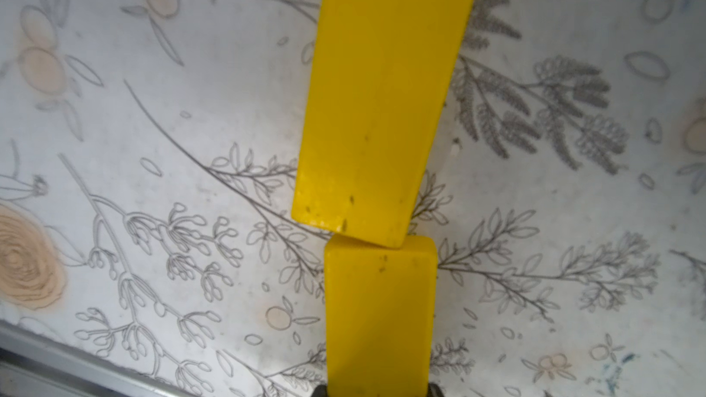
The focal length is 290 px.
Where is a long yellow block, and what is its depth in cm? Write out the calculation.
Position in the image: (378, 282)
Opposite edges: (327, 364), (428, 364)
Size in pixels = 428 - 327 = 101 px
Actual size ≈ 2.8 cm
Depth = focal length × actual size / size in pixels = 290 × 2.8 / 101 = 8.0 cm
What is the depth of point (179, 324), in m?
0.11
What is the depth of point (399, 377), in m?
0.08
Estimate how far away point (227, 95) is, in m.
0.08
